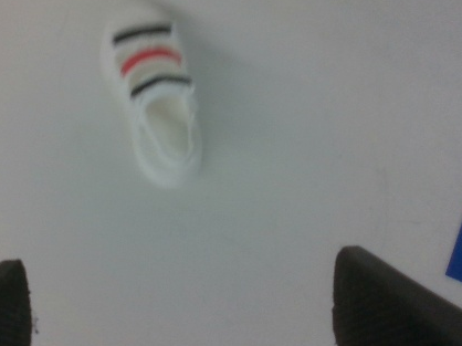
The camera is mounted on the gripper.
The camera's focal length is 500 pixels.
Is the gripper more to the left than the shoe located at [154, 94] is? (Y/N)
N
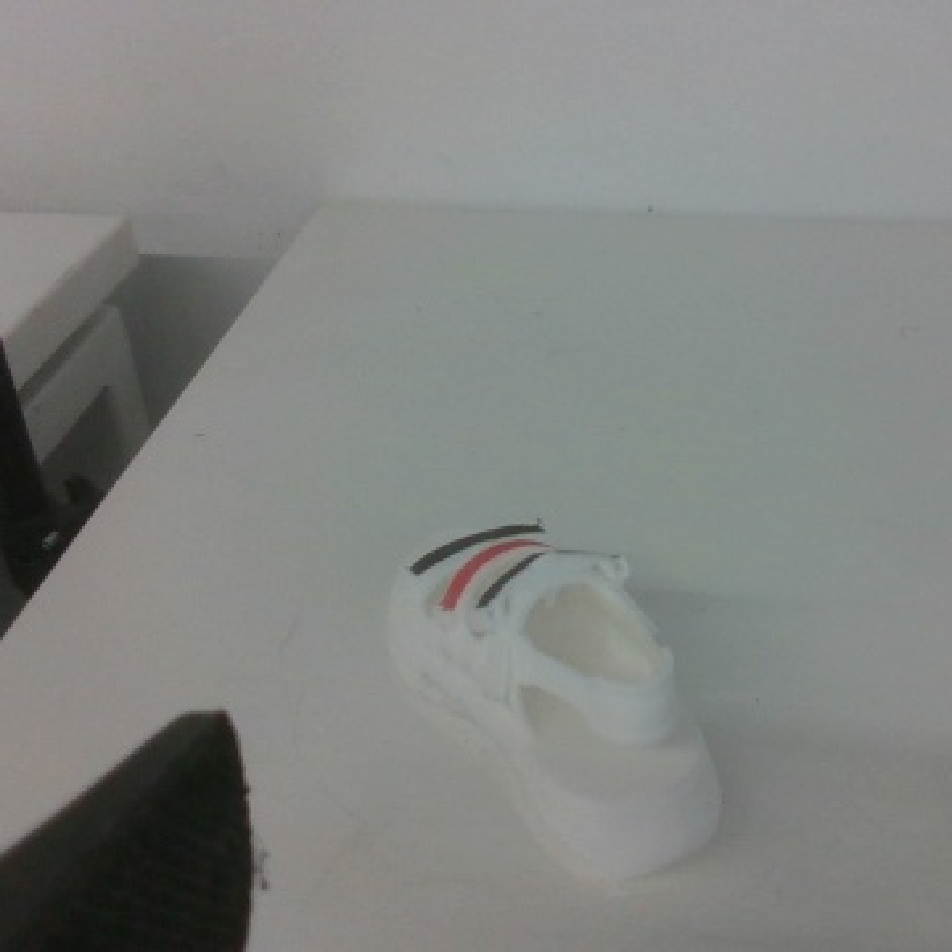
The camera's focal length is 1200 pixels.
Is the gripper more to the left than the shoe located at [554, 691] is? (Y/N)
N
